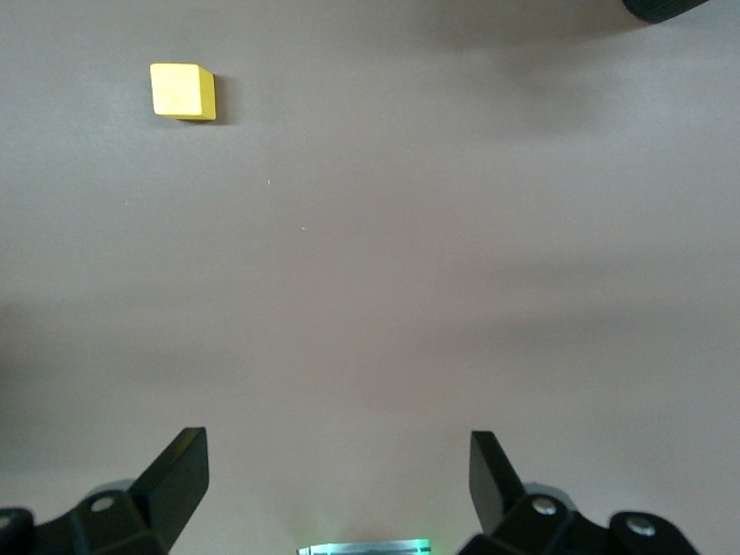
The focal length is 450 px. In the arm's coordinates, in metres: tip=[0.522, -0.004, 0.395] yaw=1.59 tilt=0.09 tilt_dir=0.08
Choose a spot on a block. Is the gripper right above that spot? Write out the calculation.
Block: at (183, 91)
Where the gripper would land: (358, 260)
Offset right in the image ~ -0.175 m
Offset up in the image ~ 0.187 m
Image right, in the arm's axes = (cos(yaw), sin(yaw)) = (cos(1.59), sin(1.59)) = (-0.019, 1.000)
Image up, in the arm's axes = (-sin(yaw), cos(yaw)) = (-1.000, -0.019)
Move = offset right * image right + offset up * image up = -0.175 * (-0.019, 1.000) + 0.187 * (-1.000, -0.019) = (-0.184, -0.179) m
Target = tip + move = (0.522, -0.004) + (-0.184, -0.179) = (0.338, -0.183) m
Length of the move = sqrt((-0.184)**2 + (-0.179)**2) = 0.257 m
Lined up (within 0.02 m)? 0.257 >= 0.02, so no
